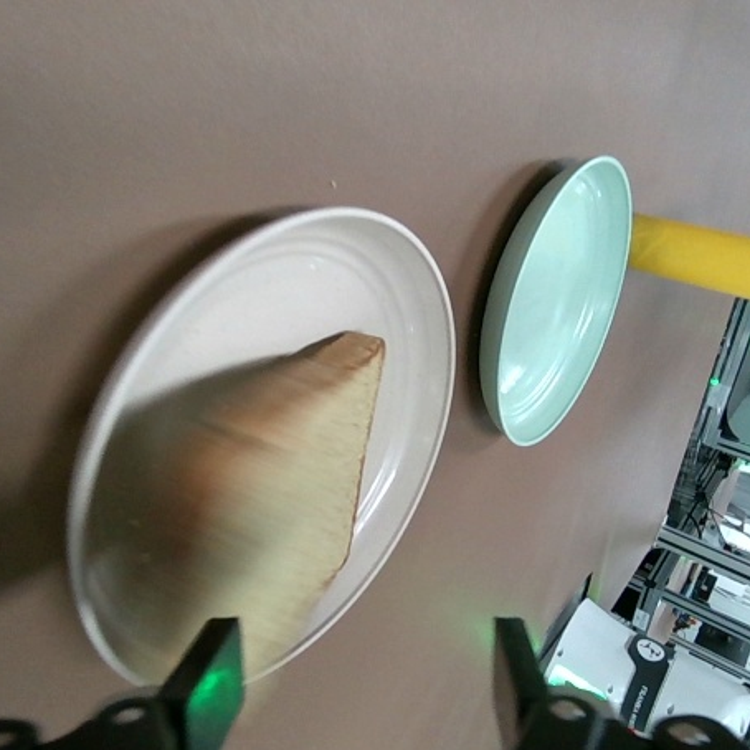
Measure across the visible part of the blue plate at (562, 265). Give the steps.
True size ~ 19.0 cm
Edges: (510, 438), (596, 159)
Apparent size = sqrt((596 - 510)**2 + (438 - 159)**2) = 292 px
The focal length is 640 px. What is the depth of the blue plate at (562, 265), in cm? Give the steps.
Distance from the camera = focal length * true size / apparent size = 640 * 19.0 / 292 = 41.6 cm
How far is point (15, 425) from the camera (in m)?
0.181
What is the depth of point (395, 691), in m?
0.482
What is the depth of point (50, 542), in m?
0.202
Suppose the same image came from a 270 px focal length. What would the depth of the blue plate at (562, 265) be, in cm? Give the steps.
Distance from the camera = focal length * true size / apparent size = 270 * 19.0 / 292 = 17.6 cm
